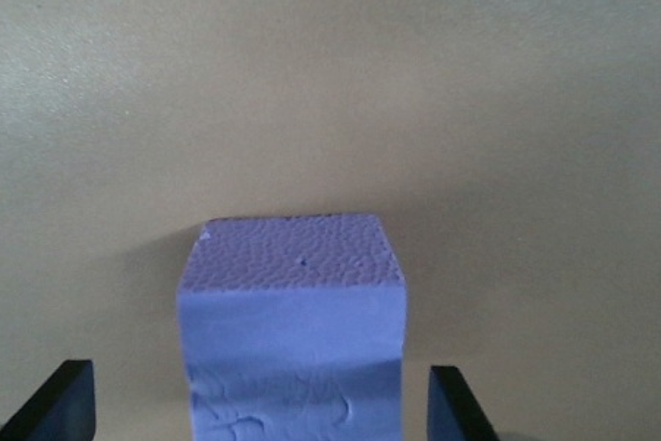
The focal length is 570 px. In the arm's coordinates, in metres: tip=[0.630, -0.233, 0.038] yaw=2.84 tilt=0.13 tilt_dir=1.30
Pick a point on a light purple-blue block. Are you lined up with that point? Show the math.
Light purple-blue block: pixel (290, 301)
Where the gripper would land: (262, 393)
Gap right in the image ≈ 0.009 m
Gap up in the image ≈ 0.035 m
Image right, in the arm's axes = (cos(yaw), sin(yaw)) = (cos(2.84), sin(2.84)) = (-0.955, 0.297)
Image up, in the arm's axes = (-sin(yaw), cos(yaw)) = (-0.297, -0.955)
Move = gap right × image right + gap up × image up = 0.009 × (-0.955, 0.297) + 0.035 × (-0.297, -0.955) = (-0.019, -0.031) m
Goal = tip + move = (0.630, -0.233) + (-0.019, -0.031) = (0.611, -0.264) m
Distance to move = √((-0.019)² + (-0.031)²) = 0.036 m
Lined up (within 0.02 m)? 0.036 ≥ 0.02, so no
